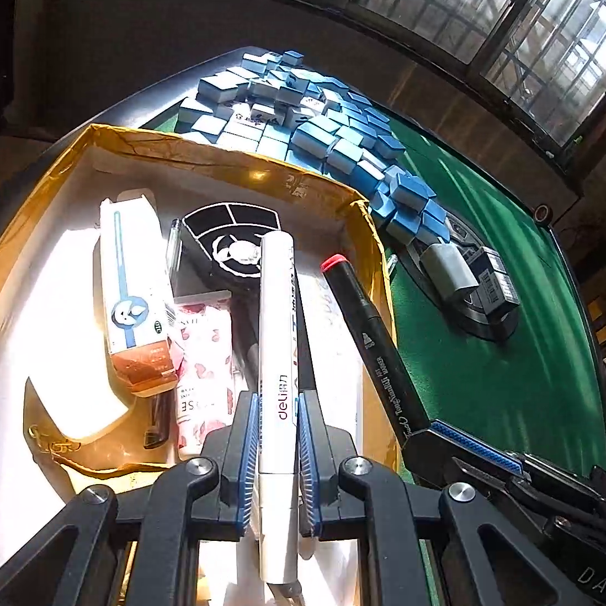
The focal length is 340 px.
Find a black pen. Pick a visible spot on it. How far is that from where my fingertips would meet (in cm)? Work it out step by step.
Where the fingertips would meet: at (276, 401), depth: about 13.1 cm
Black pen: at (404, 409), depth: about 12.9 cm
Forward = object depth - fingertip depth = 12.9 - 13.1 = -0.2 cm
Right of the fingertips: about 5.3 cm
Down from the fingertips: about 0.5 cm
Distance = sqrt(forward^2 + right^2 + down^2) = sqrt((-0.2)^2 + 5.3^2 + 0.5^2) = 5.3 cm
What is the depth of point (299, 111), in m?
0.355
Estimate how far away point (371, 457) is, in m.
0.174
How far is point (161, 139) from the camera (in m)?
0.215
